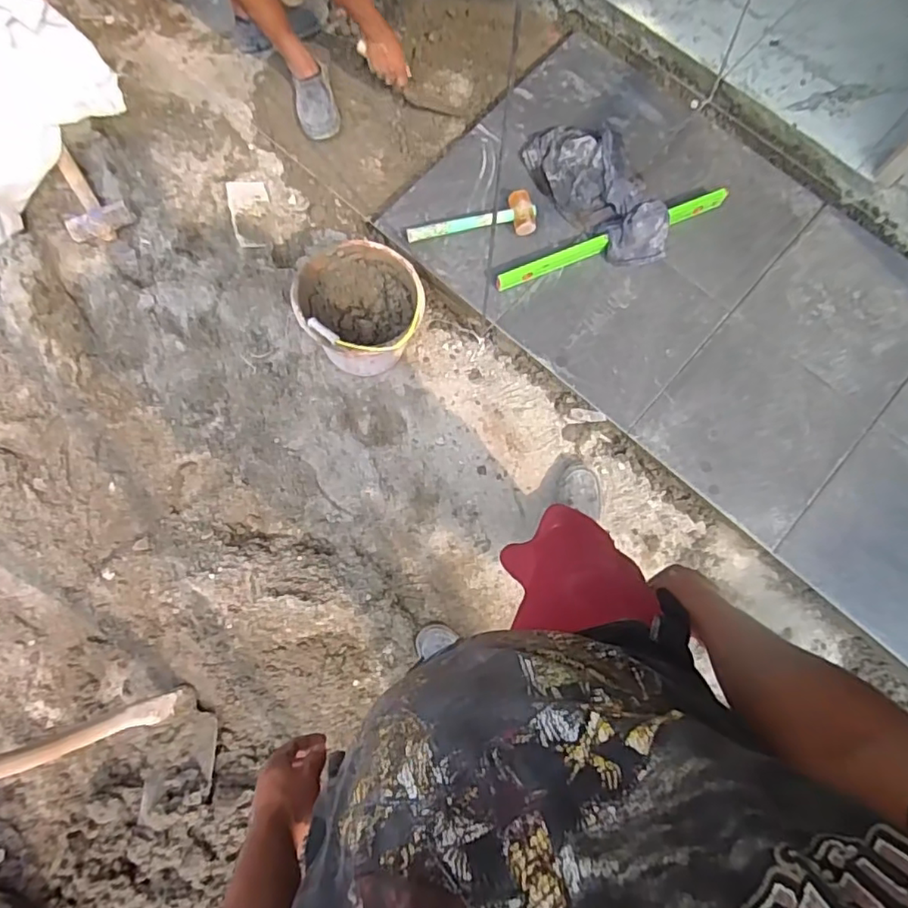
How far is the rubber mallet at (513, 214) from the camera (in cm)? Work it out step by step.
Edges: (407, 241), (530, 196)
True size ≈ 32.6 cm
Size in the image = √((530 - 407)² + (241 - 196)²) = 131 px
Focal length ≈ 590 px
Distance = focal length · true size / size in the image = 590 · 32.6 / 131 = 146.8 cm
